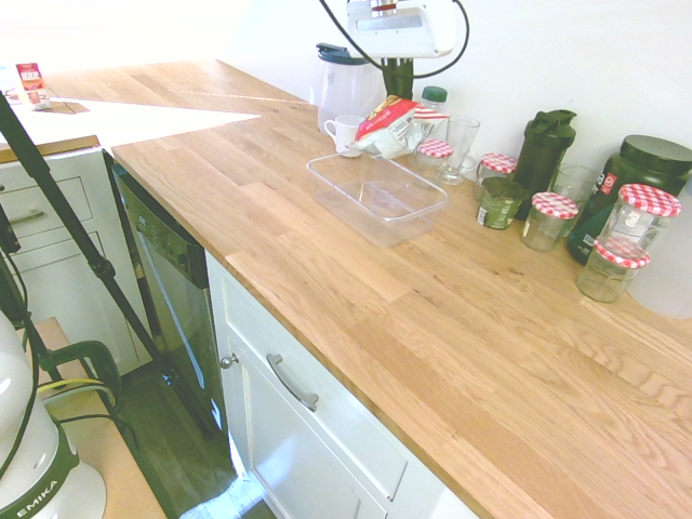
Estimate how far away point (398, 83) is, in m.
0.67
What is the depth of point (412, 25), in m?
0.59
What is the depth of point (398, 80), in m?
0.66
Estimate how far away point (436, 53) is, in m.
0.58
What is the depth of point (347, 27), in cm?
69.2
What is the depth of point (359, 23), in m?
0.67
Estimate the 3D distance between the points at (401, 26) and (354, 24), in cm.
10.6
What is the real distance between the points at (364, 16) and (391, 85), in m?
0.11
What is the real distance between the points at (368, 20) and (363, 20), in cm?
1.0
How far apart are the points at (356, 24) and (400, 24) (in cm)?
9.9
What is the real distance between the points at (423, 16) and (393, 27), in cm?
7.1
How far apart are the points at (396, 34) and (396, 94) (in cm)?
9.0
